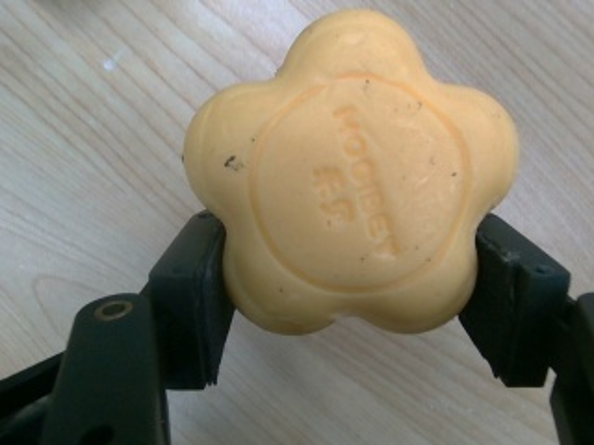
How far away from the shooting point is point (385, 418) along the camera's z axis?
0.149 meters

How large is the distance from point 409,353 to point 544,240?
6.5 cm

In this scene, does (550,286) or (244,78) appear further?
(244,78)

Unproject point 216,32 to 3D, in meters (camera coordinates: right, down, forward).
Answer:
(-0.027, -0.064, 0.137)

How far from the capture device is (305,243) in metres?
0.063

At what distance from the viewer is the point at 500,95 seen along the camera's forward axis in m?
0.135

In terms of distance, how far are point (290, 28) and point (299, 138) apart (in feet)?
0.307

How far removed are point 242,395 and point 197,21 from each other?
133 millimetres

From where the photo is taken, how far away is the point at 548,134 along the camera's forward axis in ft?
0.449

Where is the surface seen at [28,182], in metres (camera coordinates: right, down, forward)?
(-0.092, -0.014, 0.143)

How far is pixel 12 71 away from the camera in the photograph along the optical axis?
13.9 cm

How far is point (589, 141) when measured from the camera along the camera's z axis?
0.450ft

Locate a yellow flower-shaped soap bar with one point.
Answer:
[351, 171]

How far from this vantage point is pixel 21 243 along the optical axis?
0.474 feet

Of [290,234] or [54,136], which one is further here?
[54,136]

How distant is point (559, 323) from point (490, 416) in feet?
0.345

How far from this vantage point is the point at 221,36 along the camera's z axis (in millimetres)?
137
